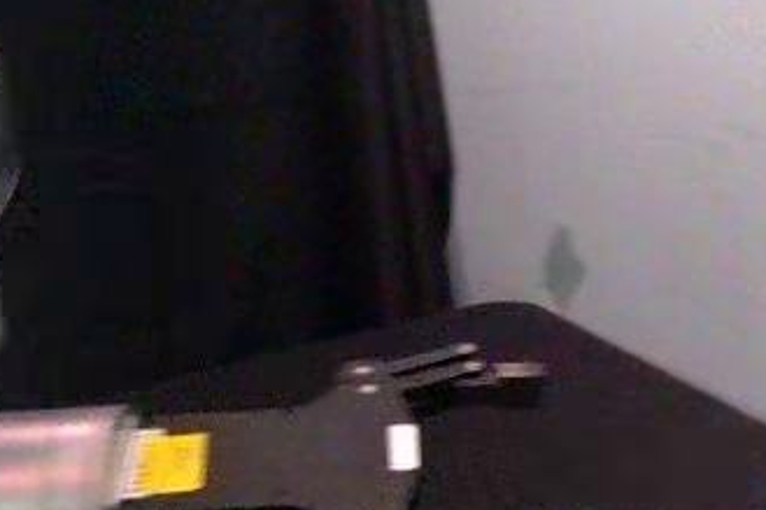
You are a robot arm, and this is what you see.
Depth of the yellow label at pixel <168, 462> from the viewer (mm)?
It's 304 mm away.
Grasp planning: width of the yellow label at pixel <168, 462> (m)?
roughly 0.023 m
